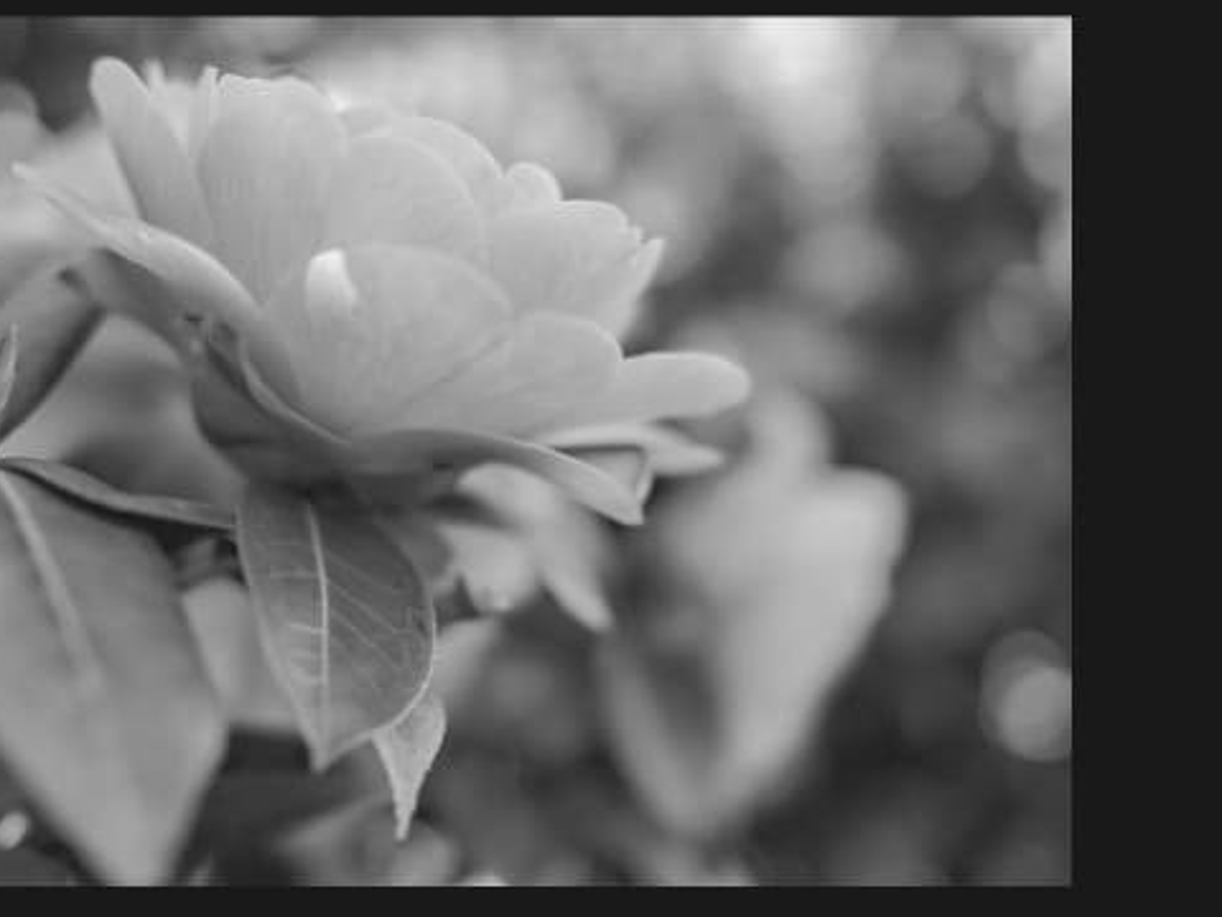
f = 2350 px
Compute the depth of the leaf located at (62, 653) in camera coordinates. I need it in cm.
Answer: about 25.7 cm
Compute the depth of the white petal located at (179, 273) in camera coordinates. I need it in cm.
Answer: about 29.4 cm
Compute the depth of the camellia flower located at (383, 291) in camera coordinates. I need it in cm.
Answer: about 28.9 cm
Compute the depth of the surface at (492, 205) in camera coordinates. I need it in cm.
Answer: about 30.6 cm
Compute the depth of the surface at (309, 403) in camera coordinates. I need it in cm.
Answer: about 30.7 cm
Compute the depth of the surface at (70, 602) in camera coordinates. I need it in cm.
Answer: about 26.4 cm
